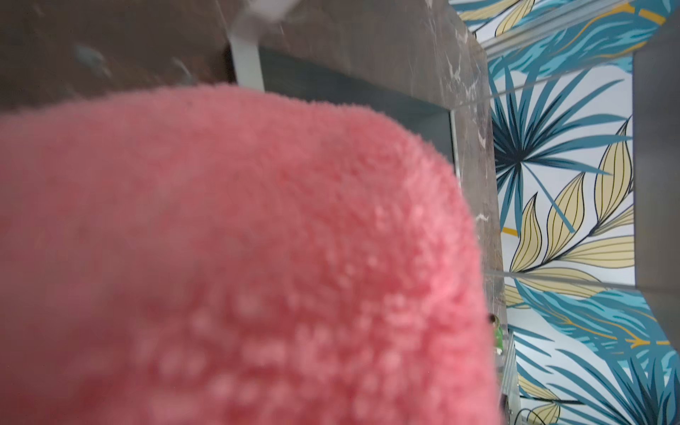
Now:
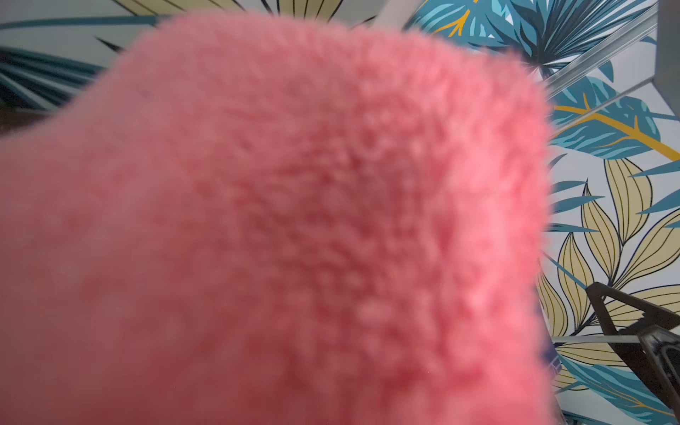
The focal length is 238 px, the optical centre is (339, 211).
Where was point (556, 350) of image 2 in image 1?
[515, 276]
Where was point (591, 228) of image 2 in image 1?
[605, 171]
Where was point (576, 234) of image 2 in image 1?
[587, 175]
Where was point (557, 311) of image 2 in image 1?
[533, 243]
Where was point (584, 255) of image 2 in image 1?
[585, 197]
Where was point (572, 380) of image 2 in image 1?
[519, 301]
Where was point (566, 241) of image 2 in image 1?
[574, 180]
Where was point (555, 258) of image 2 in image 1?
[553, 196]
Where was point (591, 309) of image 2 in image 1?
[565, 247]
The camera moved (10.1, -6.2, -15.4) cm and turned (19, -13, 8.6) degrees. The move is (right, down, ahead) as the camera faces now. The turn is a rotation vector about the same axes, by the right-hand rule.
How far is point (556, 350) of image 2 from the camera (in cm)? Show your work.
Match in image 1: (515, 276)
Lens distortion: small, but non-square pixels can throw off triangulation
Depth ≈ 62.2 cm
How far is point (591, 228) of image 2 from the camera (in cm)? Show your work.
Match in image 1: (605, 171)
Lens distortion: small
Without the rotation = (605, 171) rotated by (-19, 13, -8.6) degrees = (748, 193)
Shift in x = 748 - 591 = 157 px
Pixels from centre = 748 - 339 = 409 px
Depth = (focal length × move right - pixels from centre × move ahead) / shift = (238 × 10.1 - 409 × (-15.4)) / 157 = (2403.8 - (-6298.6)) / 157 = 8702.4 / 157 = 55.4 cm
